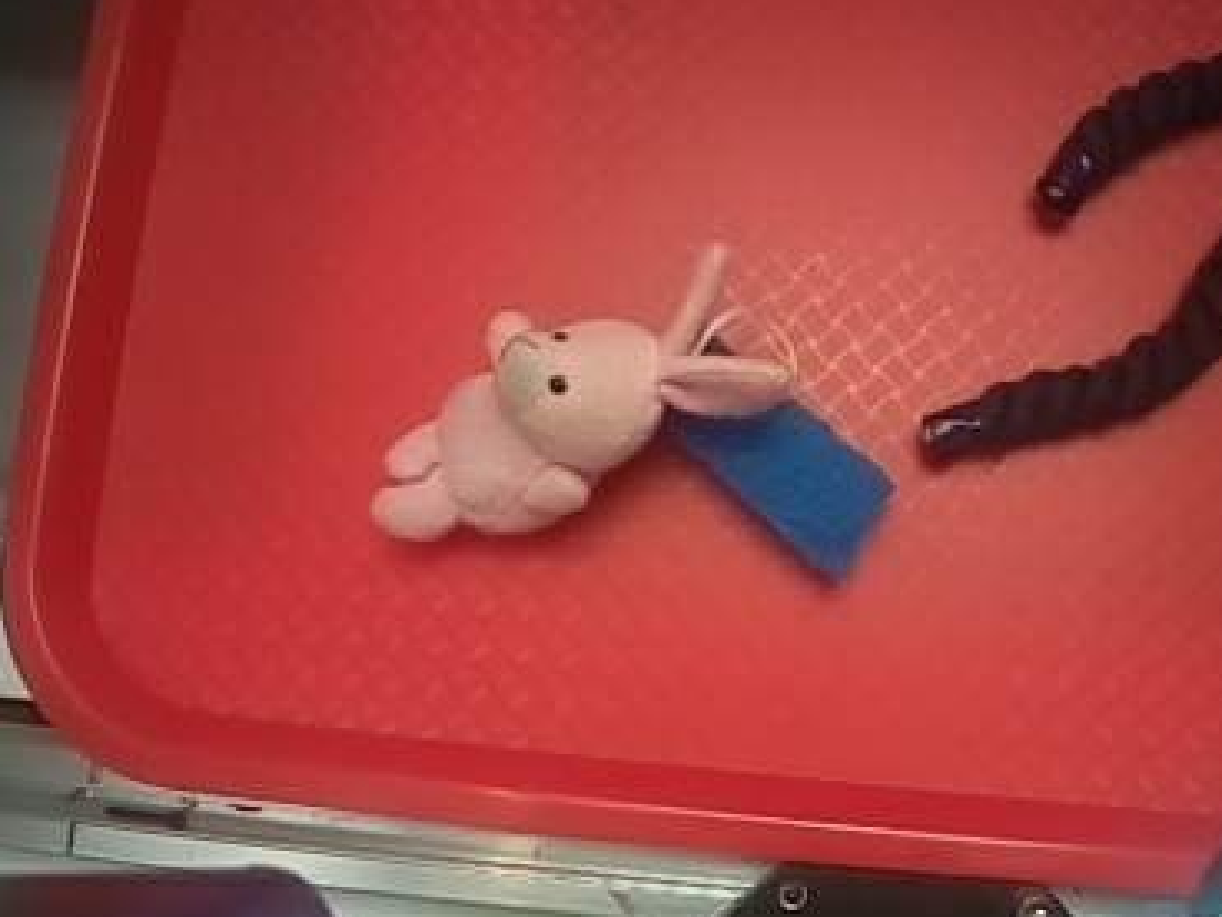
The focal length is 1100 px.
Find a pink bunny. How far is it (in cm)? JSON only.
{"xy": [569, 400], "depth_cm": 24.9}
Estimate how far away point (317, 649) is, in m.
0.293
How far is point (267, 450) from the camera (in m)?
0.298
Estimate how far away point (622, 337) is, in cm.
25.6
